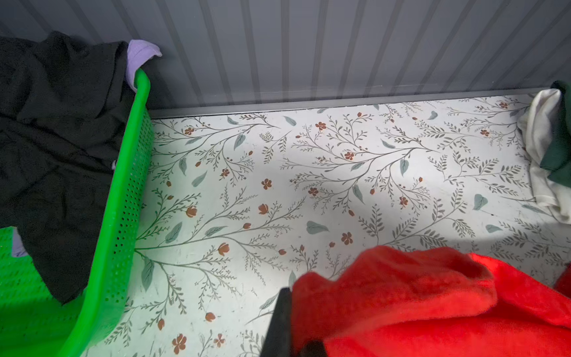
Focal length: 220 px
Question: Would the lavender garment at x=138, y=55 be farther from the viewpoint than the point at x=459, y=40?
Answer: no

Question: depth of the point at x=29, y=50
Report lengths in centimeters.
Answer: around 26.2 centimeters

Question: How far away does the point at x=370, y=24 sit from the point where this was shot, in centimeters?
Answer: around 34.3 centimeters

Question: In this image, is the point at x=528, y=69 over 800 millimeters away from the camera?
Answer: no

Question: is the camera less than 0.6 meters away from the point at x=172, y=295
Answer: yes

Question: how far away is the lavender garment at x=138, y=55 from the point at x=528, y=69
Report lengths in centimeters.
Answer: around 70.5 centimeters

